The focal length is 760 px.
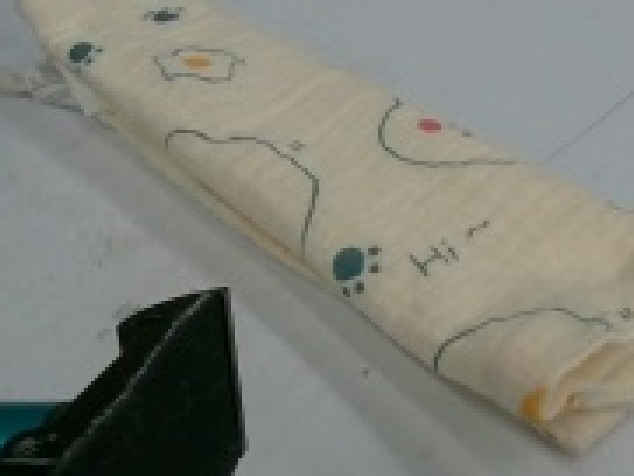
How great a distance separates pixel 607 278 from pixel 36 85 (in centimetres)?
26.6

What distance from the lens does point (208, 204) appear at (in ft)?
0.897

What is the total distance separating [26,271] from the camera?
275 mm

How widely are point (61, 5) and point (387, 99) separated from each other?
0.151 meters

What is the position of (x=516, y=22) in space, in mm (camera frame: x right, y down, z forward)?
(86, -92, 324)

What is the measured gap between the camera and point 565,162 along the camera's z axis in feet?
0.838

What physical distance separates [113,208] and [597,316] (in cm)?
18.4

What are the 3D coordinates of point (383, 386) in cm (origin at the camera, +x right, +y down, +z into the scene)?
(1.9, 4.1, 20.8)

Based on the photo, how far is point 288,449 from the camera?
201mm

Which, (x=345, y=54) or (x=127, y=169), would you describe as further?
(x=345, y=54)

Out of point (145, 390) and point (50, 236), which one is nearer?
point (145, 390)

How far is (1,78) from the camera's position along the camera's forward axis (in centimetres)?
36.7

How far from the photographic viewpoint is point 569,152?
0.850 ft

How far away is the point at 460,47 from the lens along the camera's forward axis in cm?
31.9

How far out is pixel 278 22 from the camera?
36.1 centimetres

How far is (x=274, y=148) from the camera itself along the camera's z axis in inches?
9.78

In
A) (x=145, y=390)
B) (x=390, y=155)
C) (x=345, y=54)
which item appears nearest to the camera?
(x=145, y=390)

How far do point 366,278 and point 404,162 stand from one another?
4.7 centimetres

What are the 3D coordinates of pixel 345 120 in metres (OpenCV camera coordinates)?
(0.010, -0.038, 0.255)

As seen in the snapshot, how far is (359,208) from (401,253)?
2.3 cm

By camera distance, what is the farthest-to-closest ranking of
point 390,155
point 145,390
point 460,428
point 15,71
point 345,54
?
point 15,71
point 345,54
point 390,155
point 460,428
point 145,390

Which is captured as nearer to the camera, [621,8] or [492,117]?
[492,117]

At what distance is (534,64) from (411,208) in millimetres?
117
